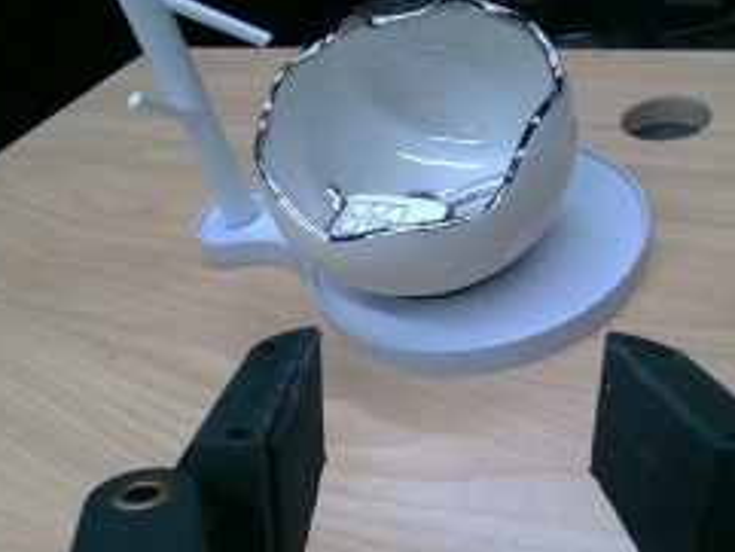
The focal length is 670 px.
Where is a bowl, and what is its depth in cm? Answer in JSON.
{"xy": [416, 135], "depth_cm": 33.2}
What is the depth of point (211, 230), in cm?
39.0
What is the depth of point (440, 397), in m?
0.282
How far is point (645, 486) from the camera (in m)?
0.089
